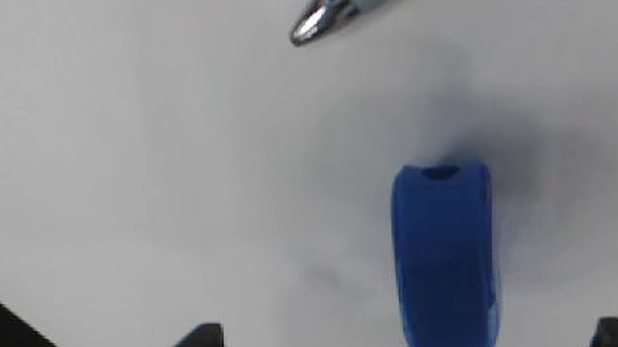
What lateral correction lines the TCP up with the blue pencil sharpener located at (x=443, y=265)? Right by 0.8 centimeters.
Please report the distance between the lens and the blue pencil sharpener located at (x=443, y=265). 13.3 centimeters.
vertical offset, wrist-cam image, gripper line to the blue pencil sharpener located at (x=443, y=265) Up by 0.6 centimeters.
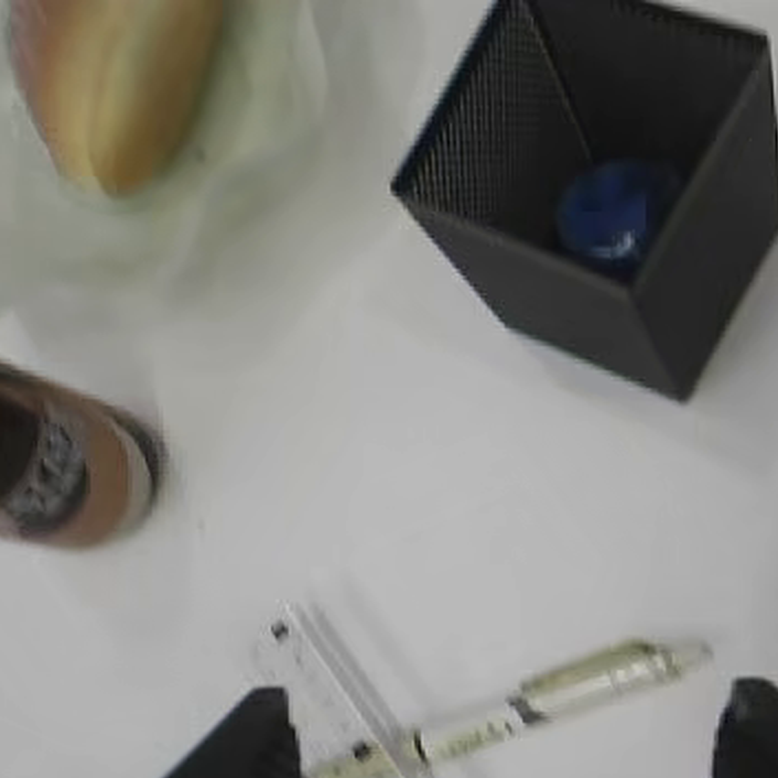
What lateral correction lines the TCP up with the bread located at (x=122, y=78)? Left by 12.6 centimeters.
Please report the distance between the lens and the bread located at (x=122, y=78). 38.4 centimeters.
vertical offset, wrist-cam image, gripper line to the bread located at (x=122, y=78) Up by 4.6 centimeters.
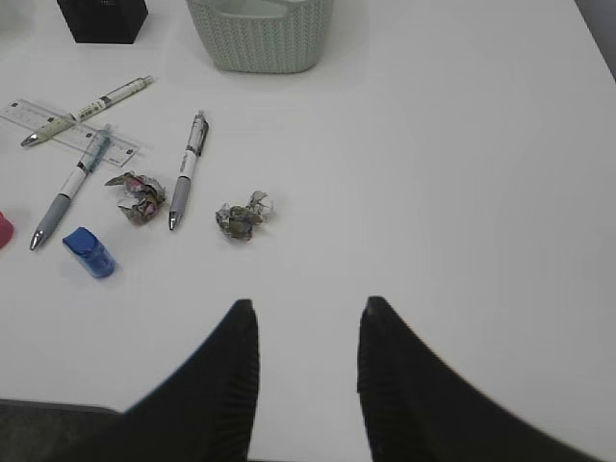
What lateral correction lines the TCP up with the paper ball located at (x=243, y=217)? Left by 4.7 centimeters.
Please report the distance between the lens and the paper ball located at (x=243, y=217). 39.0 centimeters.
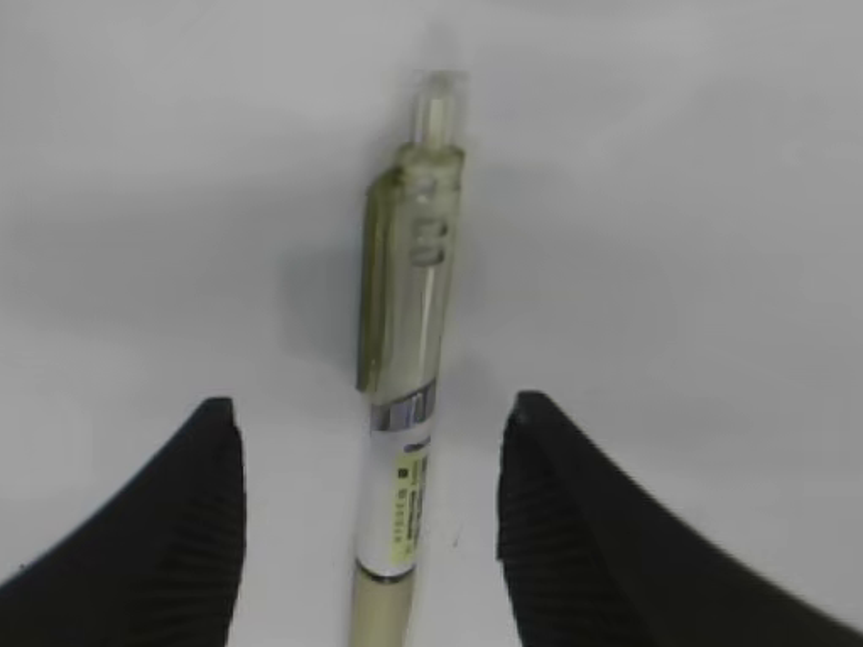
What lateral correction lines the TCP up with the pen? Right by 0.7 centimeters.
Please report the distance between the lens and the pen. 14.6 centimeters.
